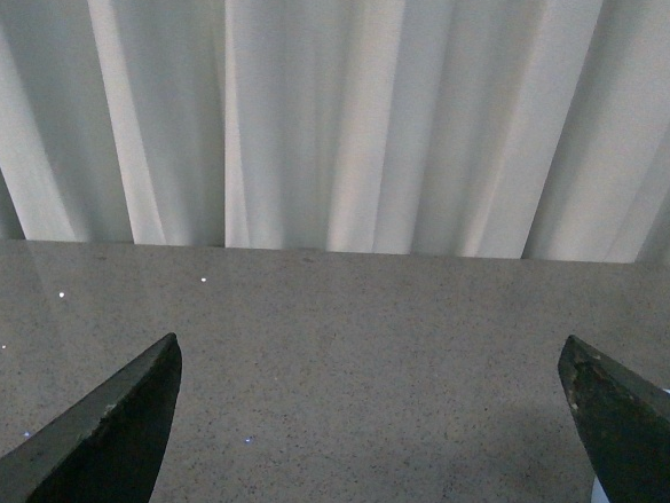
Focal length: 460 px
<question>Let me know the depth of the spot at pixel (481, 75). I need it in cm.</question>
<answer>55.4 cm.</answer>
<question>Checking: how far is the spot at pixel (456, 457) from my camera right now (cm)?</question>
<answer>38.1 cm.</answer>
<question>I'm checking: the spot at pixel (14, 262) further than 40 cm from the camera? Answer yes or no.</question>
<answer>Yes.</answer>
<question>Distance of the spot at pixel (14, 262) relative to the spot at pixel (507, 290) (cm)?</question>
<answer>66.6 cm.</answer>
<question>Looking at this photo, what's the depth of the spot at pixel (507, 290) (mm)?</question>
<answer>599 mm.</answer>
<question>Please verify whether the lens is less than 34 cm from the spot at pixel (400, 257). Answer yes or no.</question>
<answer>No.</answer>
